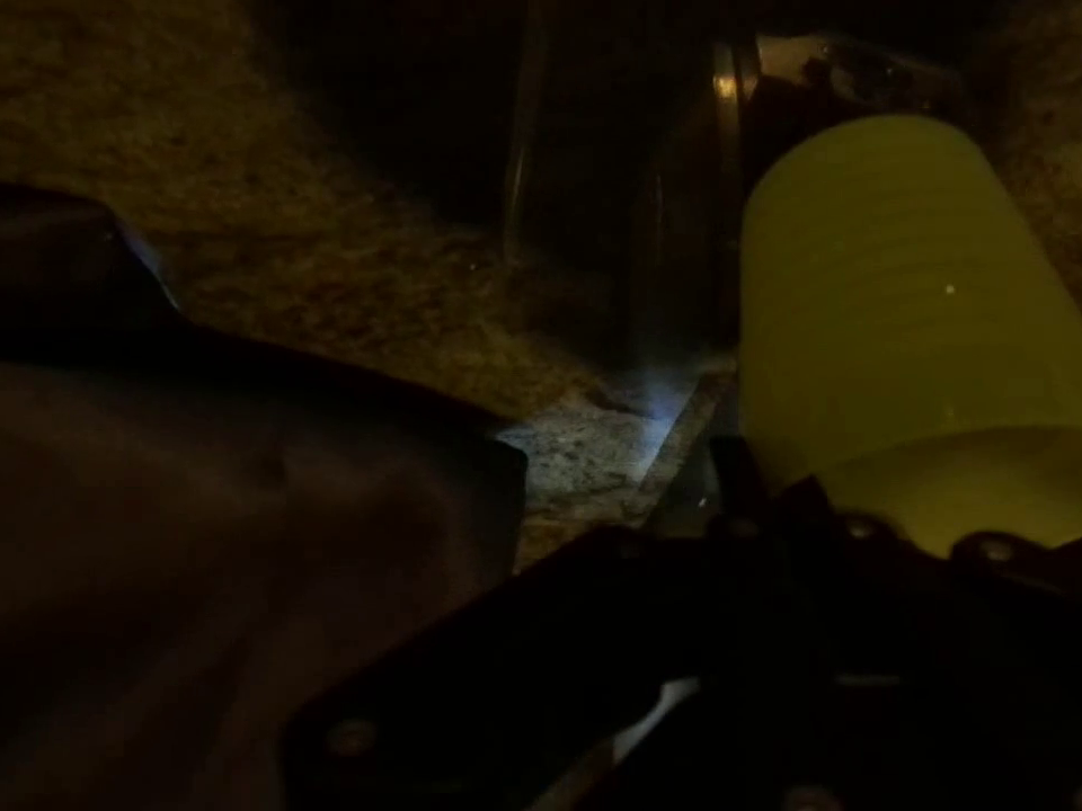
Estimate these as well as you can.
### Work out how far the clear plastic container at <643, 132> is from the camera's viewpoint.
Roughly 0.270 m from the viewpoint.

